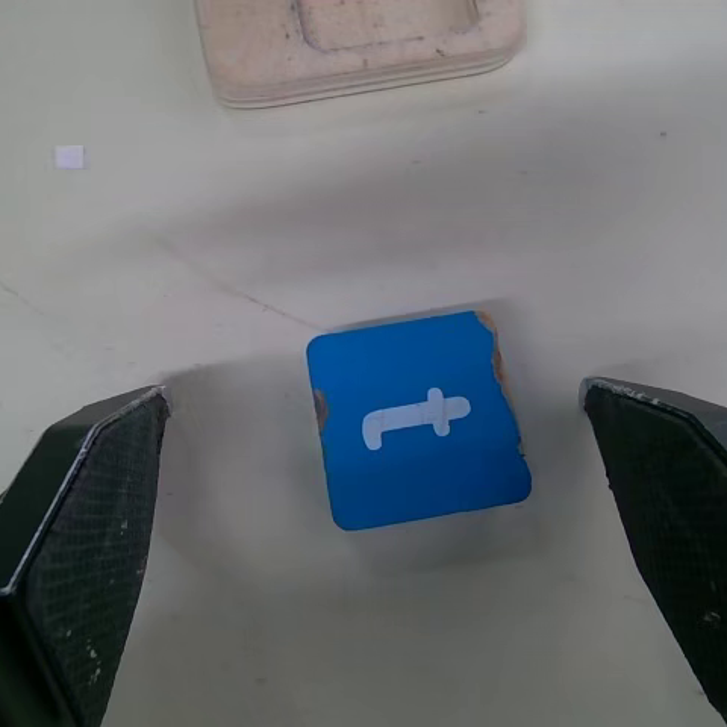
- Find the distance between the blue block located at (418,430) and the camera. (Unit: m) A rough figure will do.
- approx. 0.10 metres
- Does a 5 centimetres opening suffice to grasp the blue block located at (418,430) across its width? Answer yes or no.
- yes
